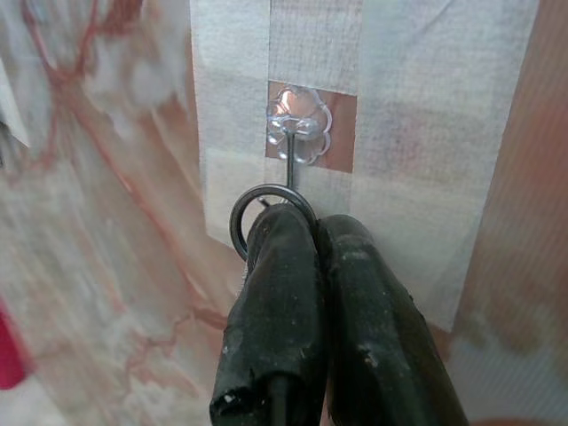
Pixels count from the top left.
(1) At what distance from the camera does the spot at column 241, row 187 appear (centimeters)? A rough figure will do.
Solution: The depth is 13 centimeters.
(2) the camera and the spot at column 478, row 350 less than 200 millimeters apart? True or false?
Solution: true
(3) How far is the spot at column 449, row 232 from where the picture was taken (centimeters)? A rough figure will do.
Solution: The depth is 9 centimeters.
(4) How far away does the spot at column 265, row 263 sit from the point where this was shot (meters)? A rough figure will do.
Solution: Maybe 0.07 meters.
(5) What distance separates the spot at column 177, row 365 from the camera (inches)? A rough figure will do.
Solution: Roughly 9 inches from the viewpoint.
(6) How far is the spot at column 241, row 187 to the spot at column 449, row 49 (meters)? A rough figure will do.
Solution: Roughly 0.08 meters.
